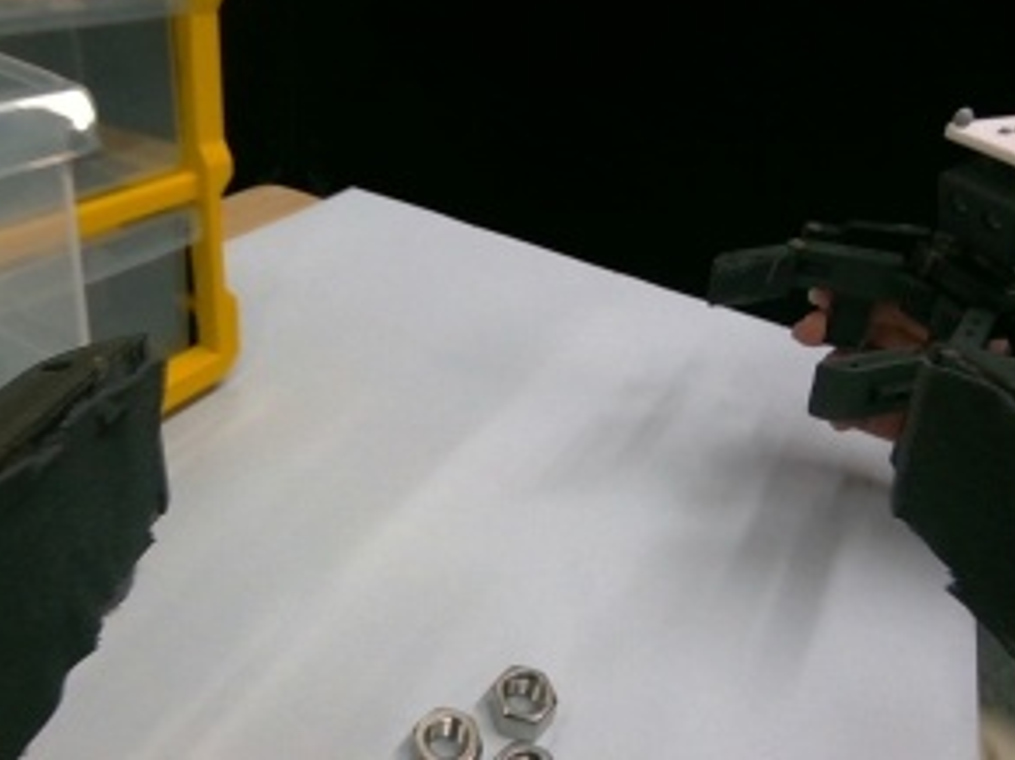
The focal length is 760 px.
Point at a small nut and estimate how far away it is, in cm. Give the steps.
Position in the image: (523, 695)
Opposite edges: (491, 703), (554, 703)
Span in the image = 554 - 491 = 63 px
Actual span ≈ 2.2 cm
Distance from the camera = focal length · actual span / span in the image = 760 · 2.2 / 63 = 26.5 cm
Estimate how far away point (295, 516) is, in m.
0.335
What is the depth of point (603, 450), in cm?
39.8
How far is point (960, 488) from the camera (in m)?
0.082
